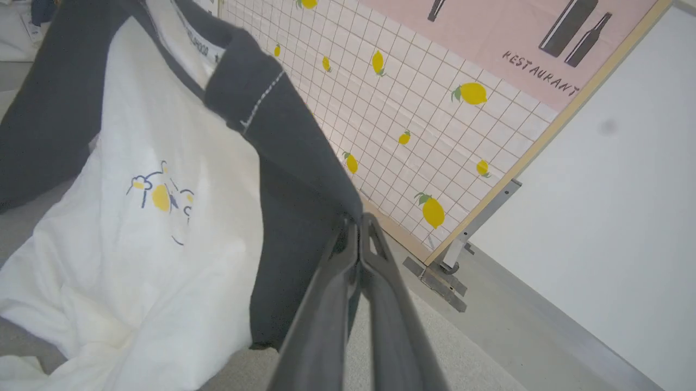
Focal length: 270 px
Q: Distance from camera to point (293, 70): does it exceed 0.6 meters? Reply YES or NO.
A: YES
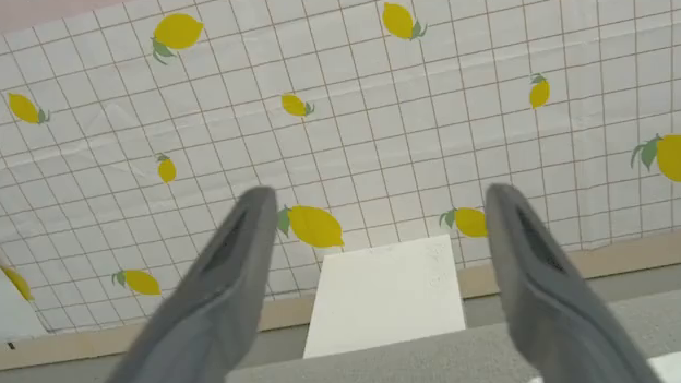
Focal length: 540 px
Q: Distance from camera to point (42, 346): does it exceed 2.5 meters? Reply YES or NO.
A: NO
